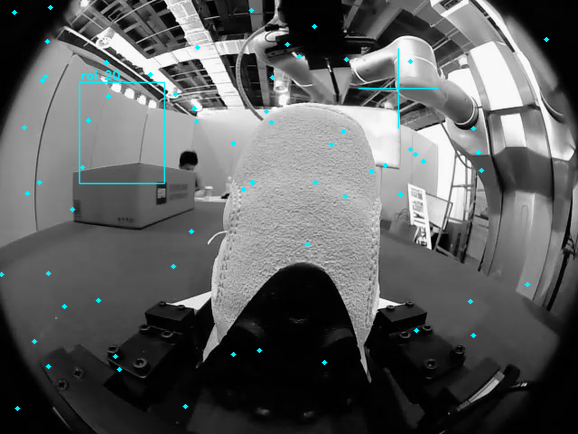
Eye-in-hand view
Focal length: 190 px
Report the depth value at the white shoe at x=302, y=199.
Roughly 7 centimeters

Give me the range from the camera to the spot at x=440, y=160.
Roughly 228 centimeters

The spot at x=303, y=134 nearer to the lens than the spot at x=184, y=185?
Yes

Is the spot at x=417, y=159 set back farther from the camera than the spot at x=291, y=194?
Yes

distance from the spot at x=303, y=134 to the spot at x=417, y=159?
Roughly 287 centimeters

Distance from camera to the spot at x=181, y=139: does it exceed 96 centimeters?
Yes

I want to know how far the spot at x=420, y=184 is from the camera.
Roughly 220 centimeters

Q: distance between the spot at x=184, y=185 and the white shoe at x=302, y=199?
Roughly 61 centimeters

